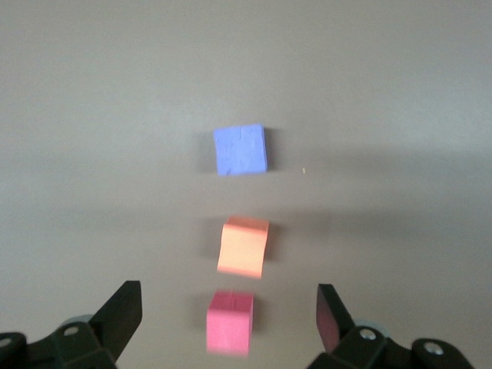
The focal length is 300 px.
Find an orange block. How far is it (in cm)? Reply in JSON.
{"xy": [244, 234], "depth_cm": 38.4}
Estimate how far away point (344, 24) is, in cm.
38.8
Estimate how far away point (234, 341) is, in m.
0.415
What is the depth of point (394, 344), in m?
0.109
